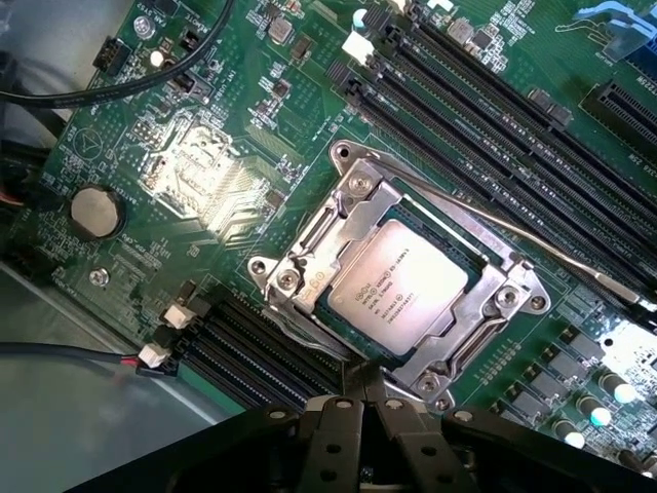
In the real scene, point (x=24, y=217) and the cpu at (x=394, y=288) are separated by 16 cm, point to point.
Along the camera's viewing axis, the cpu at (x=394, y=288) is 15 cm out.
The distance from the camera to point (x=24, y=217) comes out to 17 cm.
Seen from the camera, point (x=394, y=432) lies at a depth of 9 cm.
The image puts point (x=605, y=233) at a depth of 15 cm.
